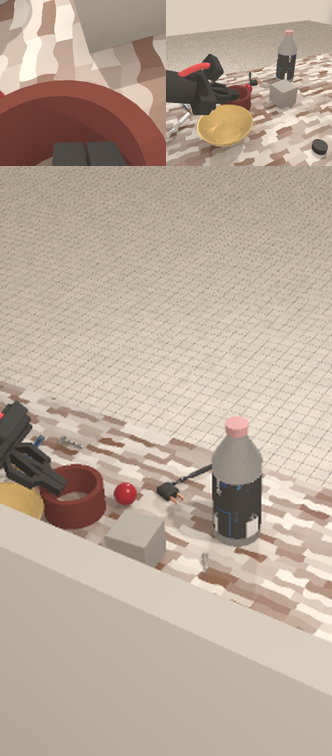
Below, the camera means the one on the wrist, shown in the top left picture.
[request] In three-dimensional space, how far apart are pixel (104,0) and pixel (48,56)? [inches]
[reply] That's roughly 2.5 in.
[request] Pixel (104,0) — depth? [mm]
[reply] Pixel (104,0) sits about 192 mm away.
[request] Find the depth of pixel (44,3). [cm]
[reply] It's about 27.8 cm away.
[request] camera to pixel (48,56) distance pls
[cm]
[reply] 23.1 cm, roughly.
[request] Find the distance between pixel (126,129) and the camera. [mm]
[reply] Pixel (126,129) sits about 126 mm away.
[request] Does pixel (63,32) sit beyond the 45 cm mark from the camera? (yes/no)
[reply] No
